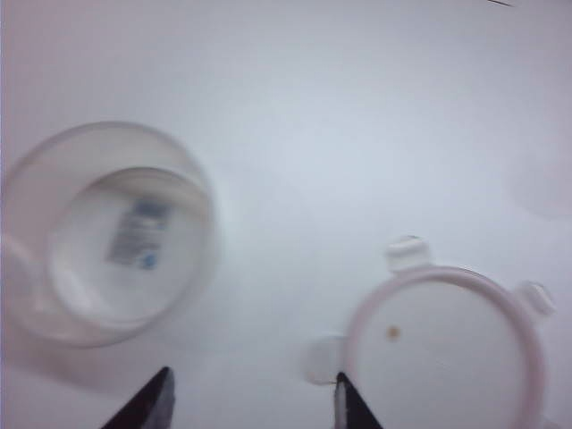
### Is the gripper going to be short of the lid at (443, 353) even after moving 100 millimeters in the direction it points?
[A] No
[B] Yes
B

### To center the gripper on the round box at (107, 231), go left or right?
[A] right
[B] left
B

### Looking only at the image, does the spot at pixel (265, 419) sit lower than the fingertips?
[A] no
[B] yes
B

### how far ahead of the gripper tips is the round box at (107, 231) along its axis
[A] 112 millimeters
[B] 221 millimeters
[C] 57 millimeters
B

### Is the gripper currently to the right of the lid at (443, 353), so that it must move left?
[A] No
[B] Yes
A

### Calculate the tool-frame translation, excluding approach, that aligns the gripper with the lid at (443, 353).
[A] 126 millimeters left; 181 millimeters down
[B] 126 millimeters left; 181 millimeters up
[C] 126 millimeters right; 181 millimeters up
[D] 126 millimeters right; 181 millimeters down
D

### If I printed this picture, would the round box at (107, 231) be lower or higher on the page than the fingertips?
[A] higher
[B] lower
A

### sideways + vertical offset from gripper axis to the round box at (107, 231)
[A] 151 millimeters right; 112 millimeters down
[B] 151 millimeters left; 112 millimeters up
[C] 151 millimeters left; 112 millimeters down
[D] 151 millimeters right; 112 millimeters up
C

